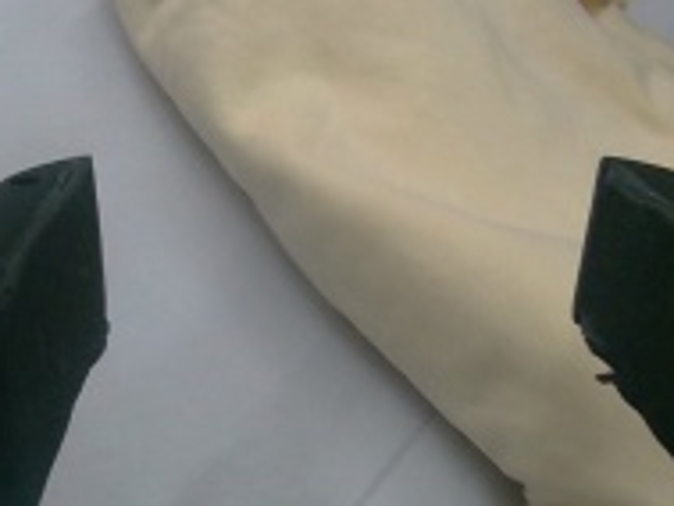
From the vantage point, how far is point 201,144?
215 mm

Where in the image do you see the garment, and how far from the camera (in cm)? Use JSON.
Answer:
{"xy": [465, 194], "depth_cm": 18.5}

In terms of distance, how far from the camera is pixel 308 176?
0.583 feet

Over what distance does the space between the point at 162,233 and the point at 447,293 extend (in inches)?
2.96

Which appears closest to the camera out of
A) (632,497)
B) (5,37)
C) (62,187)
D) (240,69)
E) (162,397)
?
(62,187)

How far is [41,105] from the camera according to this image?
0.21 m

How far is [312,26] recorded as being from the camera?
19.2 centimetres

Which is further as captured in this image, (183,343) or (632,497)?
(183,343)

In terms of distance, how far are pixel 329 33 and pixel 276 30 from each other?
1.3 cm

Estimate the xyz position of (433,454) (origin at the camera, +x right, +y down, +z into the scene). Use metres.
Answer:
(0.022, 0.046, 0.175)

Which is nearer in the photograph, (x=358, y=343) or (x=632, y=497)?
(x=632, y=497)

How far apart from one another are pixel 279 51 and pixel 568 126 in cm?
8.1

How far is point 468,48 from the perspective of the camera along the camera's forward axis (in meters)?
0.20

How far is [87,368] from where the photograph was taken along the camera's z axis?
100 millimetres

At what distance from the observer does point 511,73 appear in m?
0.21

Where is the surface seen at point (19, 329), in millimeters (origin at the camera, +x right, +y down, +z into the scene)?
(-33, 8, 78)

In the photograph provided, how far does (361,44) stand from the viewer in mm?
193

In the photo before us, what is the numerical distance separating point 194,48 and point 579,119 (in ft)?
0.35
